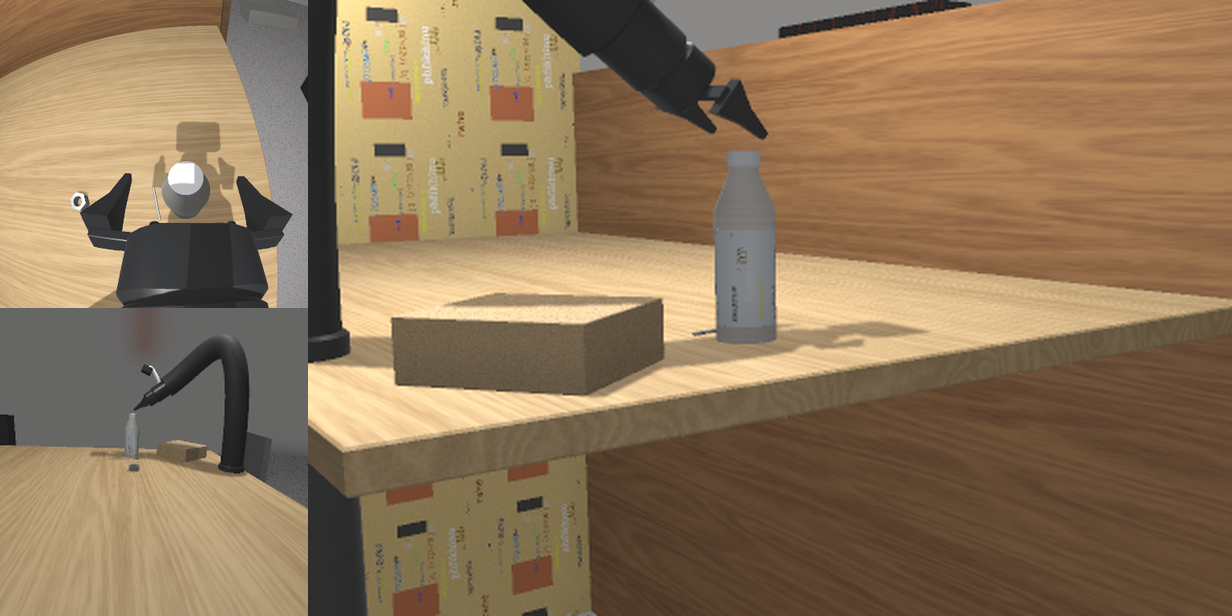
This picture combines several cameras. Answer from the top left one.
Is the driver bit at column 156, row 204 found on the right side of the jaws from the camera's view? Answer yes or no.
No.
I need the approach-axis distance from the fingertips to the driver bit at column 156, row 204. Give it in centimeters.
11.2 centimeters.
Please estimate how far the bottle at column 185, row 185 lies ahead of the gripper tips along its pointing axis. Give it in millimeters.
7 millimeters.
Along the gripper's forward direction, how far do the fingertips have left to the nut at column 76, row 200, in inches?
4.5 inches.
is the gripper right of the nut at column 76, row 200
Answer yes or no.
Yes.
